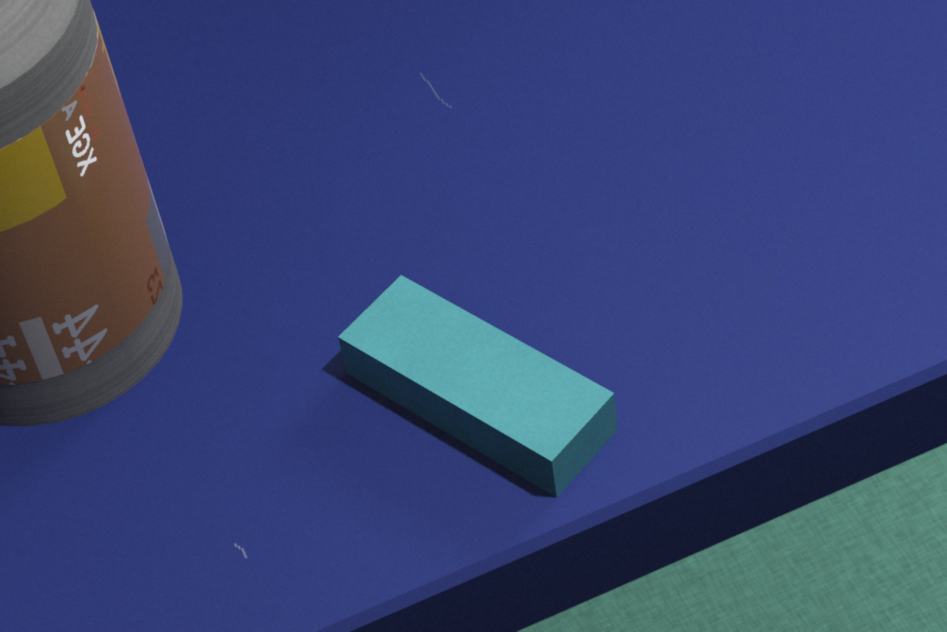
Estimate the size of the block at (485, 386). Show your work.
True size ≈ 6.1 cm
Endpoints: (361, 313), (597, 452)
Size in pixels = sqrt((597 - 361)^2 + (452 - 313)^2) = 274 px
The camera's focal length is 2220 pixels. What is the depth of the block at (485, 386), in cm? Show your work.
Depth = focal length * true size / size in pixels = 2220 * 6.1 / 274 = 49.4 cm
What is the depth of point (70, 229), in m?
0.455
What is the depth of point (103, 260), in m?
0.468
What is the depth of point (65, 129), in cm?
44.0
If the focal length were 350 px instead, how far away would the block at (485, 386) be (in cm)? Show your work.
Depth = focal length * true size / size in pixels = 350 * 6.1 / 274 = 7.8 cm
